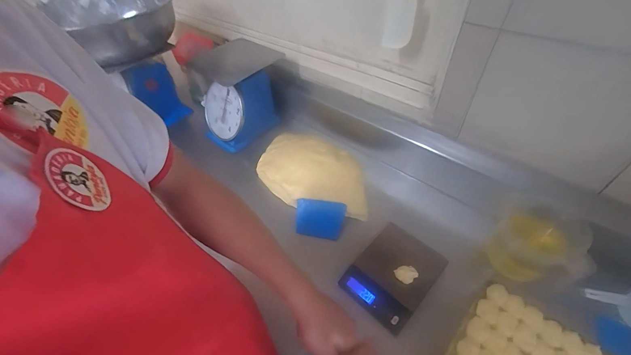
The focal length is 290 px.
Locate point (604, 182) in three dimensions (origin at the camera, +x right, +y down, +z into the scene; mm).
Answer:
(578, 9, 576)

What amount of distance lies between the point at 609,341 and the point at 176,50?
58.44 inches

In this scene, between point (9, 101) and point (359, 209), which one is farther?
point (359, 209)

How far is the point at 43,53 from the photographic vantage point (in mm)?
221

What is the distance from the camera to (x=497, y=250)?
0.667 m

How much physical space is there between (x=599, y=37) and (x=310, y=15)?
807mm

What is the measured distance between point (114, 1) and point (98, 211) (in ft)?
4.111

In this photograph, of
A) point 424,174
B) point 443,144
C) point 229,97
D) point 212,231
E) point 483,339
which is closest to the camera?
point 212,231

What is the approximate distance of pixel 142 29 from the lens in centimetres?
90.0

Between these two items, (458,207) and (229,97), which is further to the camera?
(229,97)

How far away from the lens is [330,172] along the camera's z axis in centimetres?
79.2

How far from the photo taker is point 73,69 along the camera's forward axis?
0.242 m

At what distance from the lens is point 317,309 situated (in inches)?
15.81

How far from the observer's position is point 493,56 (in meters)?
0.591

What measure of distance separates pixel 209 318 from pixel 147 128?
0.219 meters

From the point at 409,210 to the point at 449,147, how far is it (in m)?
0.262

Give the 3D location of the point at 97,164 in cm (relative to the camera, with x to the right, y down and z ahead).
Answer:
(-17.6, -1.0, 23.3)

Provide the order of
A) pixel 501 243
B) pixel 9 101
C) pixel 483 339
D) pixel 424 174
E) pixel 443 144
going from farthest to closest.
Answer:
pixel 424 174
pixel 443 144
pixel 501 243
pixel 483 339
pixel 9 101

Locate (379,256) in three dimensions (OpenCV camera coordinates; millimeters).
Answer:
(144, 178, 651)

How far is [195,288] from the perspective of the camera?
0.971 ft

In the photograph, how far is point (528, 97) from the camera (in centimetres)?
59.1

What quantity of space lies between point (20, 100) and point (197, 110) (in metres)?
1.082

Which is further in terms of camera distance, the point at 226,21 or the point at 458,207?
the point at 226,21
